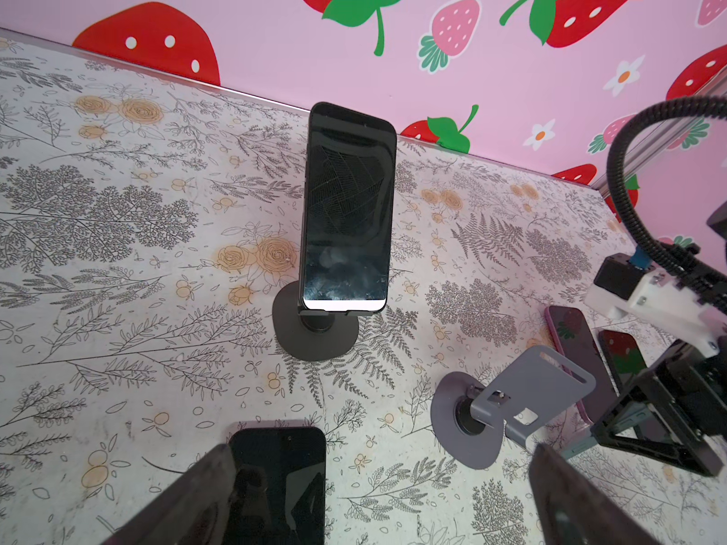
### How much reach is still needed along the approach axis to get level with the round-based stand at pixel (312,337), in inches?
6.5in.

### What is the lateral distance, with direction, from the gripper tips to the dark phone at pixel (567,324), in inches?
9.6in to the right.

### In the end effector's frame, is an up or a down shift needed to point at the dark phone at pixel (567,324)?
Down.

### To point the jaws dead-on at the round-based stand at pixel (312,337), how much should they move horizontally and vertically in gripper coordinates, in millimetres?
67mm to the left, then 81mm down.

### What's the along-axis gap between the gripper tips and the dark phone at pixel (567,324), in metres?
0.277m.

